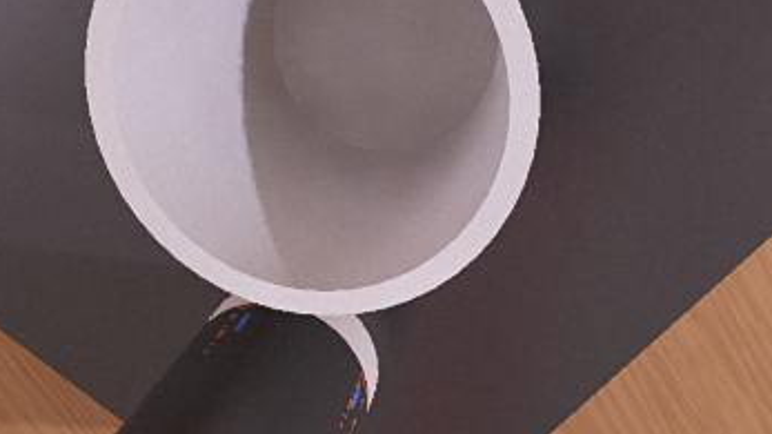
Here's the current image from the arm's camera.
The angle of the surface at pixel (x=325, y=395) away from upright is 0°.
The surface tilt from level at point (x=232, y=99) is 85°.
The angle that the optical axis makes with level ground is 68°.
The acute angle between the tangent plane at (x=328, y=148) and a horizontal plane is 84°.
